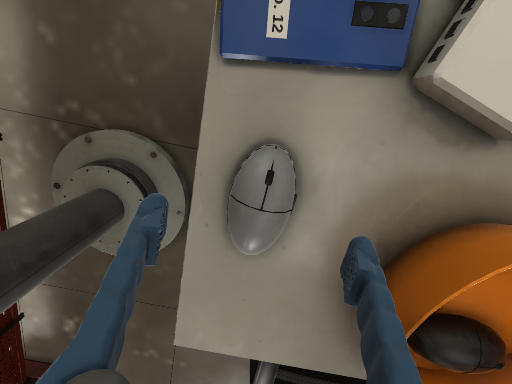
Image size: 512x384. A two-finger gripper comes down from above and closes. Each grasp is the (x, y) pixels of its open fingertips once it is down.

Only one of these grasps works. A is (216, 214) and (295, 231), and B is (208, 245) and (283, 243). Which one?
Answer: A

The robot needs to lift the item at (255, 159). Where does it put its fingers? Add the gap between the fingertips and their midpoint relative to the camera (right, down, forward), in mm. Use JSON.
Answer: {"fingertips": [[218, 195], [304, 206]], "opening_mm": 82, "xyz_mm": [6, 9, 235]}

